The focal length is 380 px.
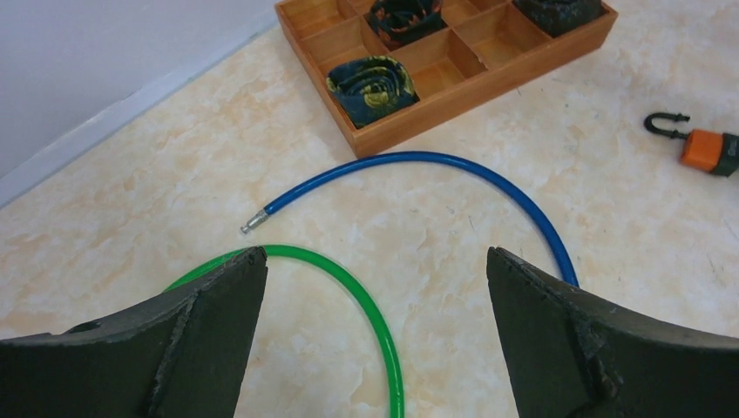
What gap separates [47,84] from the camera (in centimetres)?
44.4

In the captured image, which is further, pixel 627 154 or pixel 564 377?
pixel 627 154

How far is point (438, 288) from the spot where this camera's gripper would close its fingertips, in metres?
0.228

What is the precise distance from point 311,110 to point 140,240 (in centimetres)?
25.0

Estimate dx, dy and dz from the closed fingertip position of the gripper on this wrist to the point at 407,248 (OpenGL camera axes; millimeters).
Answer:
(32, -21, -233)

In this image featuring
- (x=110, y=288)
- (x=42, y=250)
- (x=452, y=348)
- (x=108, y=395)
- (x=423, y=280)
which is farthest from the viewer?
(x=42, y=250)

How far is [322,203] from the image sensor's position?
0.417 m

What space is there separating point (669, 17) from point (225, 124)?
0.595 meters

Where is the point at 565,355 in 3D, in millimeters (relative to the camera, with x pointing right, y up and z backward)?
(44, -34, -87)

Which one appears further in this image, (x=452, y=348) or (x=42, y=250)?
(x=42, y=250)

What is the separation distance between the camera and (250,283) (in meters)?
0.130

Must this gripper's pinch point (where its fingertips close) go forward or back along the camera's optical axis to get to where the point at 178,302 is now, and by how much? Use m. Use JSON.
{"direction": "back", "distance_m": 0.058}

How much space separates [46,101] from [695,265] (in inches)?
28.76

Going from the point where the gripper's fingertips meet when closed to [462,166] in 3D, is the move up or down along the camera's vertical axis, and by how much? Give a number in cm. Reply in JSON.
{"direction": "up", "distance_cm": 6.6}

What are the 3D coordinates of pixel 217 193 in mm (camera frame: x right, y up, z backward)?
(-184, 18, -437)

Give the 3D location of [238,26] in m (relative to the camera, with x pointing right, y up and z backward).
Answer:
(-0.205, 0.273, -0.559)

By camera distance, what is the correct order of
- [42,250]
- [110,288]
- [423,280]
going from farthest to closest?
[42,250]
[110,288]
[423,280]

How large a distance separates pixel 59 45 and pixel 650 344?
23.11 inches

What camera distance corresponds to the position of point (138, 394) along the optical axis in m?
0.071

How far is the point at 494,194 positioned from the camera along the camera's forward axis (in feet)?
1.312

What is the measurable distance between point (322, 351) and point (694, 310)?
1.101 ft

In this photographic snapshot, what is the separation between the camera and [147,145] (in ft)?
1.576

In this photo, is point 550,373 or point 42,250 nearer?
point 550,373

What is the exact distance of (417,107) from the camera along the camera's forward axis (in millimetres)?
401

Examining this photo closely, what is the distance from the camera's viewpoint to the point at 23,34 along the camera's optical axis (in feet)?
1.315

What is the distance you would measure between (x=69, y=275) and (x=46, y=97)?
222 mm

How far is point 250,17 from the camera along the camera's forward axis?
565 mm
